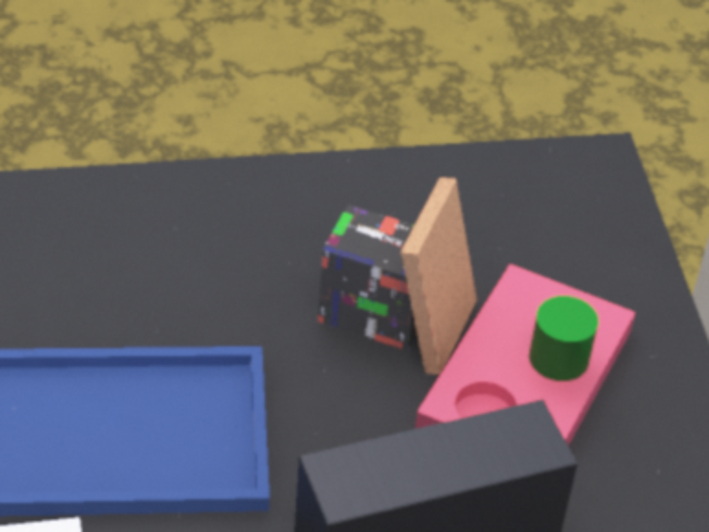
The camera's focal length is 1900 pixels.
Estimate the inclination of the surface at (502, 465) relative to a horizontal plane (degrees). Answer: About 0°.
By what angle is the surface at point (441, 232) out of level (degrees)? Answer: About 75°.
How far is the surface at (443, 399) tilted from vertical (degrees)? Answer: About 90°.
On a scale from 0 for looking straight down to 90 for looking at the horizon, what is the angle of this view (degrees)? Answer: About 45°.
